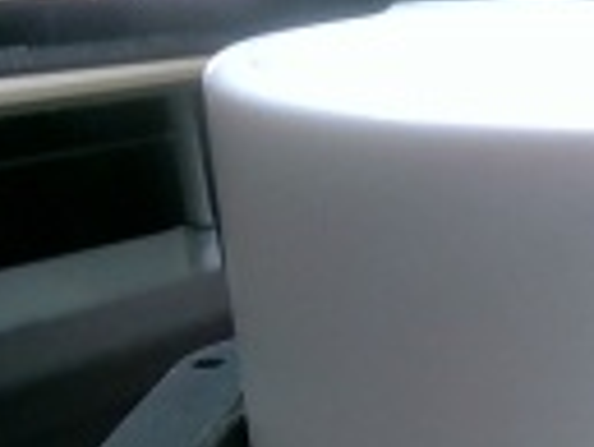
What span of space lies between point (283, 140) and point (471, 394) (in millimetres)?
19

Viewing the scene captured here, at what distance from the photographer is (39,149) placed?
1727mm

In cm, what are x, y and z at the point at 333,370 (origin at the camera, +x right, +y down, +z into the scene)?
(0.2, 0.9, 6.4)

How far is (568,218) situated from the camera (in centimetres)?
5.2

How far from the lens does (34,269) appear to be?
1.738m

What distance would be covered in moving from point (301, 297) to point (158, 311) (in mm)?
290

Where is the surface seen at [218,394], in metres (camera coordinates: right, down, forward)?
(-0.007, 0.015, 0.092)

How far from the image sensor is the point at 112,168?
5.859 feet

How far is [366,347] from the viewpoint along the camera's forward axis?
6.1cm

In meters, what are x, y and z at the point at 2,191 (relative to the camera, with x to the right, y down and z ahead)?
(-0.451, -0.044, 1.718)

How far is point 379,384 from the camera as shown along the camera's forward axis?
0.061m

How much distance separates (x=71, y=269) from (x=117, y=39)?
417 mm

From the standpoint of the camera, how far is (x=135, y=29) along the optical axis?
187.8cm

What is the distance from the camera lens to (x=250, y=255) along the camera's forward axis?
6.9 centimetres

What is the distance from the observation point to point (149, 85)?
153.4cm
